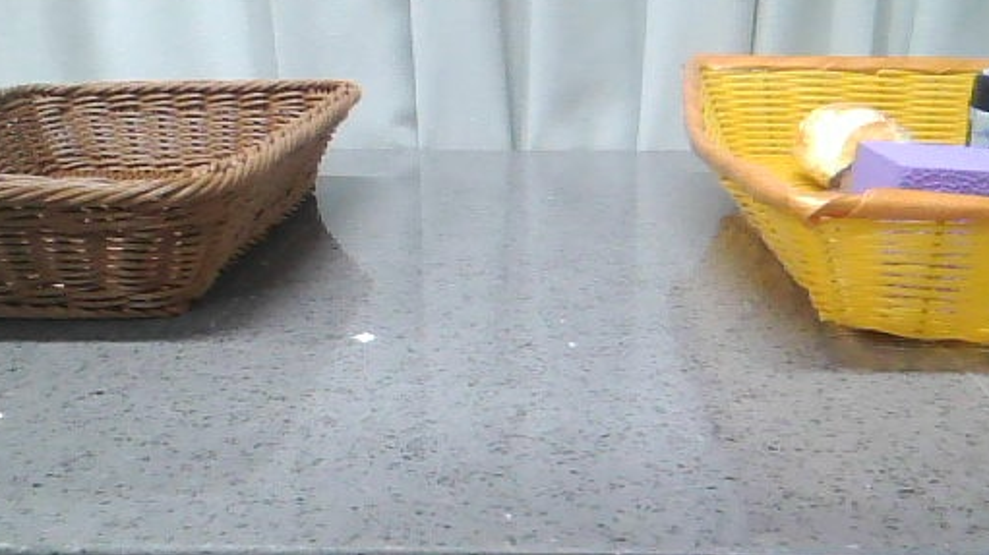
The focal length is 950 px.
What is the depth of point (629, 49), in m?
0.822
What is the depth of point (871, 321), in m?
0.371
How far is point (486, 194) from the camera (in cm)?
84.8
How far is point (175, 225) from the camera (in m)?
0.374
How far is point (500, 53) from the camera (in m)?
0.804
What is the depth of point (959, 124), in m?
0.672
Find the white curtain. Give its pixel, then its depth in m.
(440, 53), 0.798 m
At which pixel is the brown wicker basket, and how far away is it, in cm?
(250, 151), 66.9 cm
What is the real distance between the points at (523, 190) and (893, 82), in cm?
33.2
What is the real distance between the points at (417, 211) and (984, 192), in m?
0.574
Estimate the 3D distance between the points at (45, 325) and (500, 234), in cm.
50.5
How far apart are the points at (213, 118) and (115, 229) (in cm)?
33.3
